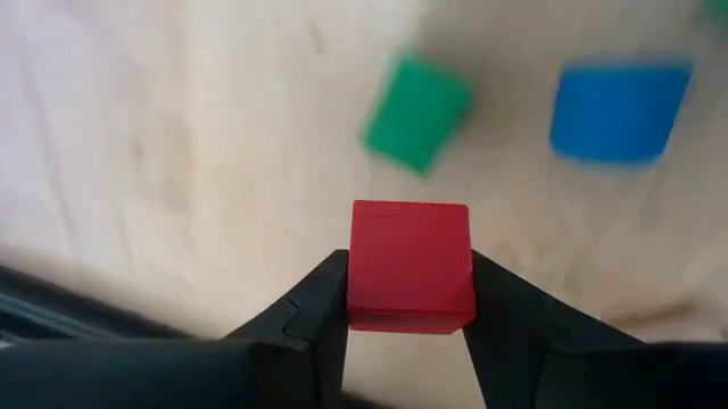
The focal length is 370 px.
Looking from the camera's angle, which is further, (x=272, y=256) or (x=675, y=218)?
(x=272, y=256)

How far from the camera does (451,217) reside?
0.317ft

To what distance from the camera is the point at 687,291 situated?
164 millimetres

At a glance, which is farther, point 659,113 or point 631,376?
point 659,113

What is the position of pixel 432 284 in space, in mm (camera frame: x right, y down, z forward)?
(15, 18, 87)

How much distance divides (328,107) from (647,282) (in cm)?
16.4

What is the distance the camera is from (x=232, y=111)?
6.64 inches

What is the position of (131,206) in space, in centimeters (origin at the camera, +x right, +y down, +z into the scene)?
(-13.9, -0.1, 21.6)

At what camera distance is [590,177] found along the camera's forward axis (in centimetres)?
14.8

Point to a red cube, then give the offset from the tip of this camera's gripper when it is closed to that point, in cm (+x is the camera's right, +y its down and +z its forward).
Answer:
(411, 264), offset (0.1, -0.5, -2.0)

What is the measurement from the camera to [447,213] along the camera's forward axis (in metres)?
0.097

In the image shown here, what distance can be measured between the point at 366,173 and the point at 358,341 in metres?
0.119

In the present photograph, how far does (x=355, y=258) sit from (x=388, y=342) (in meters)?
0.155

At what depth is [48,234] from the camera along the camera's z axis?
249 mm

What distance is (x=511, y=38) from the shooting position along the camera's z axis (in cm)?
12.9

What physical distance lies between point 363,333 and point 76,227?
19.9 centimetres

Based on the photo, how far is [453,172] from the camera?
160 millimetres

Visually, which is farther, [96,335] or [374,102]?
[96,335]
